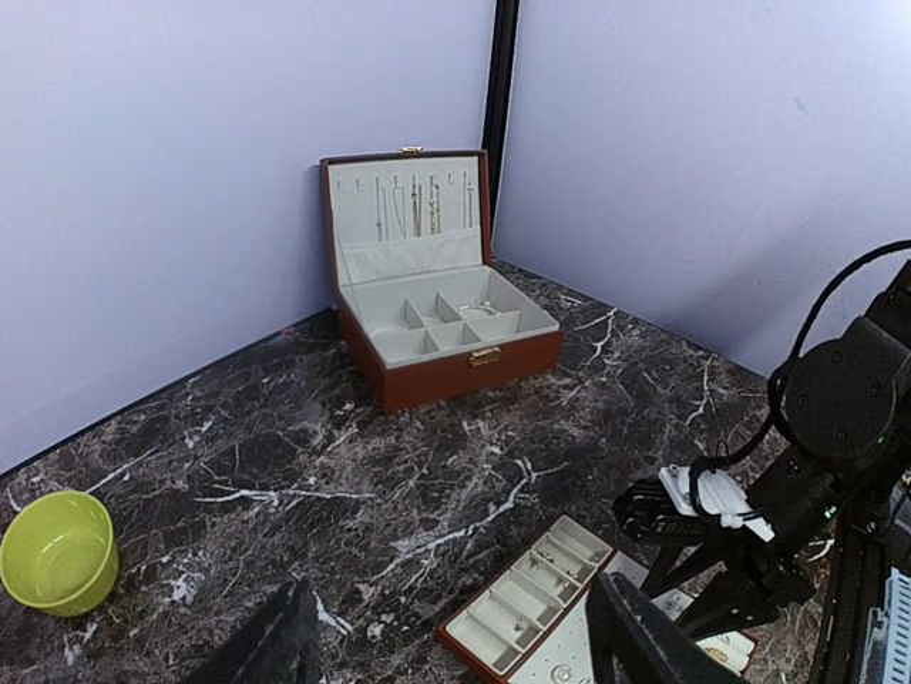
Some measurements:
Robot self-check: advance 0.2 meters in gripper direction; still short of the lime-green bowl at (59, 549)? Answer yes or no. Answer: no
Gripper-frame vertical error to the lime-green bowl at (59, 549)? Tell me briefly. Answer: Shift 0.200 meters down.
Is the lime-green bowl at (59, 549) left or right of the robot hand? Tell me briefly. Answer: The answer is left.
